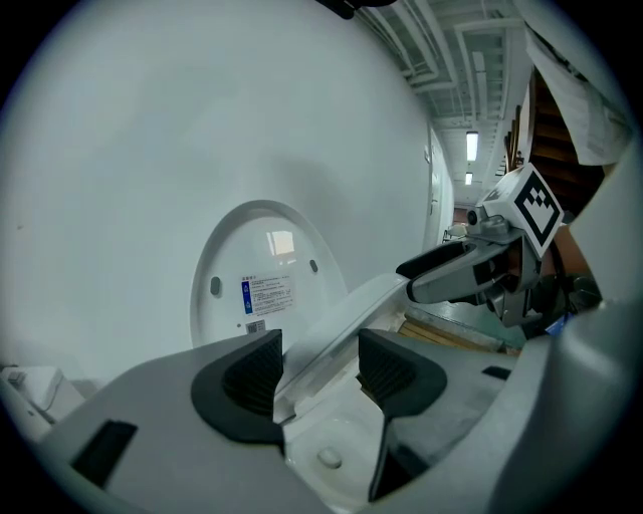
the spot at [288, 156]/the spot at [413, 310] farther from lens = the spot at [413, 310]
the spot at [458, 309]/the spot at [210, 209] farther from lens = the spot at [458, 309]
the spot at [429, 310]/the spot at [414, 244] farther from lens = the spot at [414, 244]
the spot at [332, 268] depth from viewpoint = 446 millimeters
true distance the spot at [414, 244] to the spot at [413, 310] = 674 millimeters
